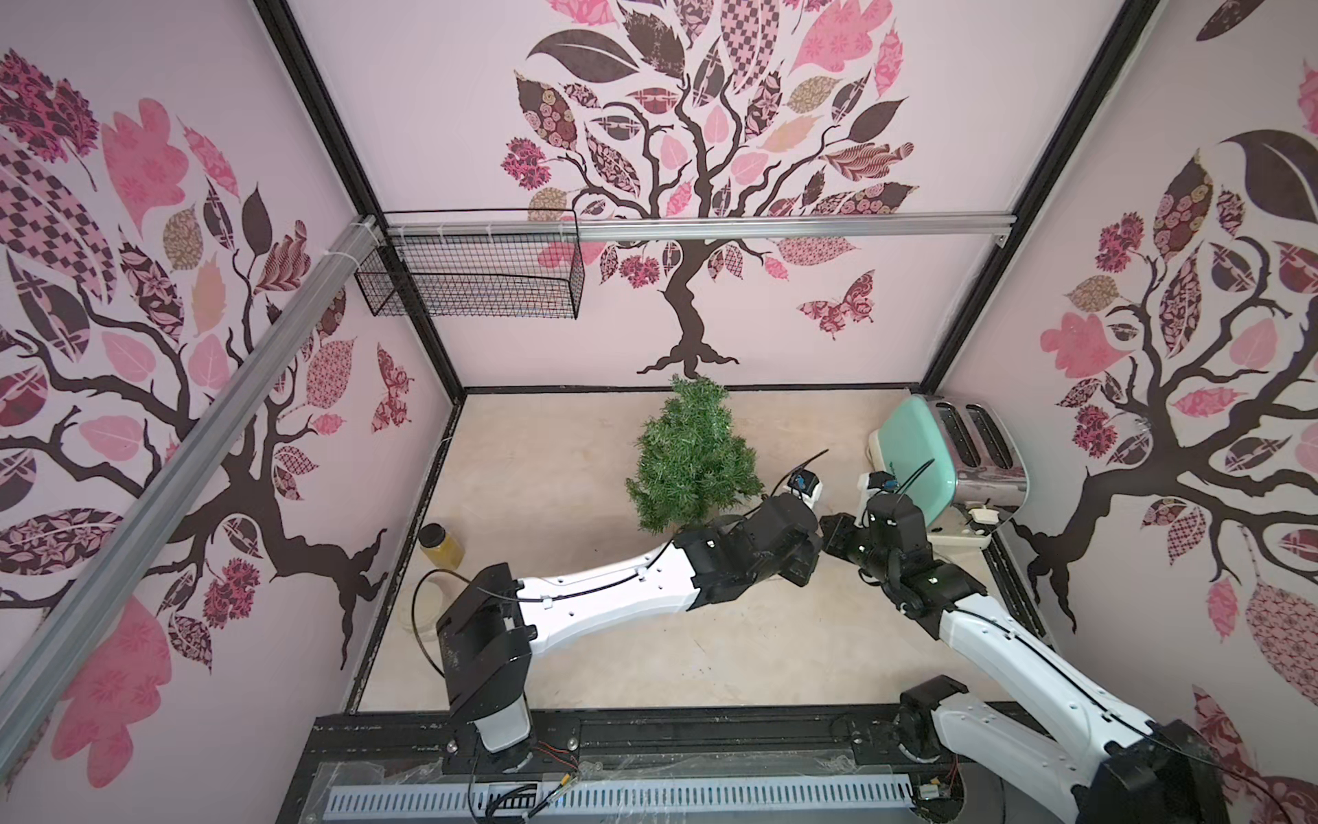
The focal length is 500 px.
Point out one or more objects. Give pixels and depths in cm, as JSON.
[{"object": "black wire basket", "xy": [549, 279], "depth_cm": 83.9}]
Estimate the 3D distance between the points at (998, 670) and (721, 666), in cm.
42.8
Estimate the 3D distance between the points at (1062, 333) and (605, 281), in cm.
85.7
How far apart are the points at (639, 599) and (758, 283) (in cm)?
79.6
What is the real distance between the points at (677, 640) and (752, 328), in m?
0.708
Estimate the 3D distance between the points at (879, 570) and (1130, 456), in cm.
43.6
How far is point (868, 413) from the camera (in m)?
1.192
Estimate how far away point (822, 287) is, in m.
1.086
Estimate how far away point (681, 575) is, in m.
0.513
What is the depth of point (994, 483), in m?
1.008
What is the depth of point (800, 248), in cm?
102.0
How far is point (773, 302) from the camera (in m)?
1.111
